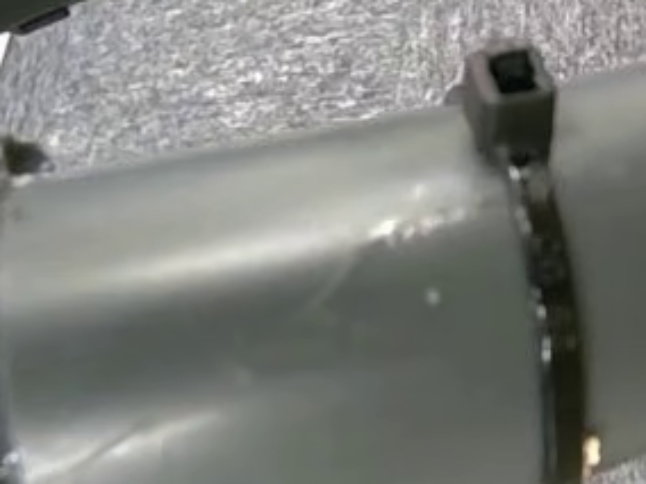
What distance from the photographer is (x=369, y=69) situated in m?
0.857

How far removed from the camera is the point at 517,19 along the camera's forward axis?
0.770 meters

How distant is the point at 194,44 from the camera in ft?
3.294

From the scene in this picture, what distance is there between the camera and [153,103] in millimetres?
1018

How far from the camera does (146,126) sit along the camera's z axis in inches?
40.02

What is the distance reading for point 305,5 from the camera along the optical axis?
923 millimetres
